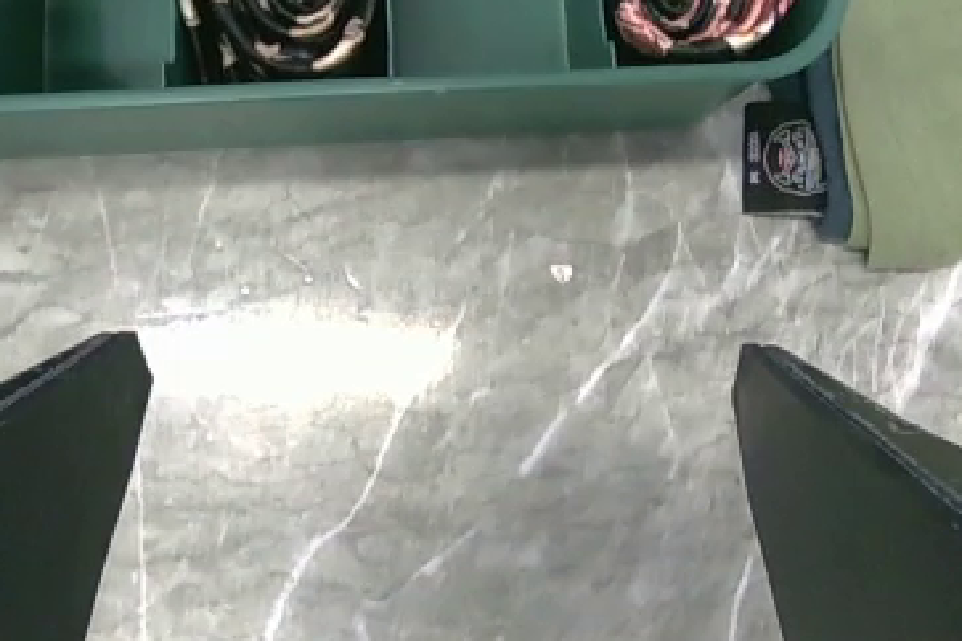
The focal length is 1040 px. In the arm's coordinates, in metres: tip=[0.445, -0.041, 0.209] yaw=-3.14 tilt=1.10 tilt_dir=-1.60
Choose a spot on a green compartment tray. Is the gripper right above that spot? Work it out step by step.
Green compartment tray: pixel (491, 41)
Going straight down, the gripper lands at: (428, 419)
Offset right in the picture ≈ 0.018 m
Offset up in the picture ≈ 0.128 m
Picture right, in the arm's axes = (cos(yaw), sin(yaw)) = (cos(-3.14), sin(-3.14)) = (-1.000, -0.002)
Picture up, in the arm's axes = (-sin(yaw), cos(yaw)) = (0.002, -1.000)
Move = offset right × picture right + offset up × picture up = 0.018 × (-1.000, -0.002) + 0.128 × (0.002, -1.000) = (-0.018, -0.128) m
New position = tip + move = (0.445, -0.041) + (-0.018, -0.128) = (0.427, -0.169) m
Distance to move = √((-0.018)² + (-0.128)²) = 0.129 m
Lined up (within 0.02 m)? 0.129 ≥ 0.02, so no
